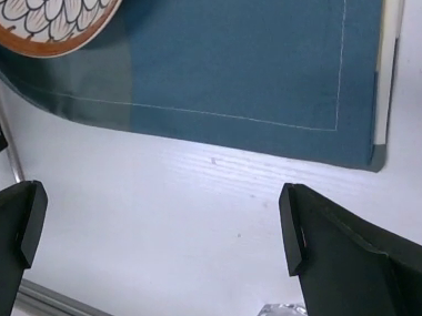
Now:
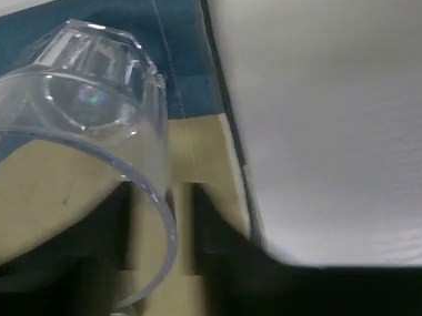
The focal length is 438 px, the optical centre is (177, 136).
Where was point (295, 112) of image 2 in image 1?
out of view
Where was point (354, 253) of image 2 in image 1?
out of view
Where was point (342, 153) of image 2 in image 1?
out of view
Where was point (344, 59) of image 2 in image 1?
out of view
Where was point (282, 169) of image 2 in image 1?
out of view
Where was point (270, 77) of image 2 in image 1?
out of view
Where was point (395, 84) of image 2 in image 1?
out of view
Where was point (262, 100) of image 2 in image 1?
out of view
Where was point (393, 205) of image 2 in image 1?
out of view
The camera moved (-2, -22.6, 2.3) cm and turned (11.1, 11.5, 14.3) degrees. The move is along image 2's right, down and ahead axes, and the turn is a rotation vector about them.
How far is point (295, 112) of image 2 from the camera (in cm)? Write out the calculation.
In image 1: out of view, so can't triangulate
Depth ≈ 19.1 cm
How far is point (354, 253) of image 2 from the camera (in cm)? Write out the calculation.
In image 1: out of view, so can't triangulate
Depth ≈ 20.1 cm
